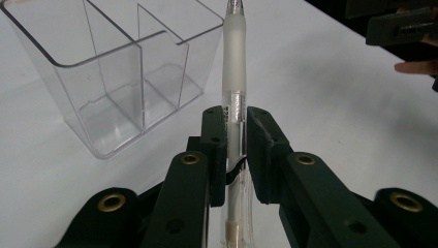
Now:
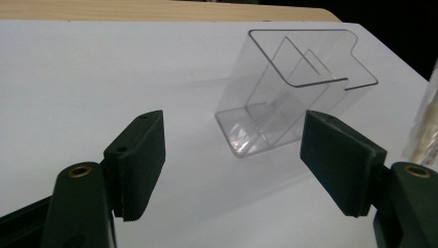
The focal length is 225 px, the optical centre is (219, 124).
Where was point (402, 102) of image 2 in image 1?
[289, 32]
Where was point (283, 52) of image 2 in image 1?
[90, 17]
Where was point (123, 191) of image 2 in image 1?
on the gripper
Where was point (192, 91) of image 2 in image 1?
[26, 96]
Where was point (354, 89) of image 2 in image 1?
[194, 39]
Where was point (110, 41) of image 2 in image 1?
out of view
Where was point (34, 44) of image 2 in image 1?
out of view
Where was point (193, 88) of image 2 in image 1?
[28, 92]
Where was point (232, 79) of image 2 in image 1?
[40, 71]
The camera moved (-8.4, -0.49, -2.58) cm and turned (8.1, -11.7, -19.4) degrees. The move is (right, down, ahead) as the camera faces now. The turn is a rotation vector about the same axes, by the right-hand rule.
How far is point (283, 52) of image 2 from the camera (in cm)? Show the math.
In image 1: (90, 17)
Lens distortion: small
Without the rotation = (90, 17) rotated by (-8.1, 11.7, 19.4) degrees = (181, 35)
Parallax in x = 181 − 283 = -102 px
Pixels from centre = 181 − 219 = -38 px
Depth = (focal length × move right − pixels from centre × move ahead) ÷ parallax = (225 × (-8.4) − (-38) × (-2.58)) ÷ (-102) = (-1890 − 98.04) ÷ (-102) = -1988.04 ÷ (-102) = 19.5 cm
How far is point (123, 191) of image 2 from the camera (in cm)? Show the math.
In image 1: it moves with the camera, so can't triangulate
Depth by eye ≈ 7.1 cm
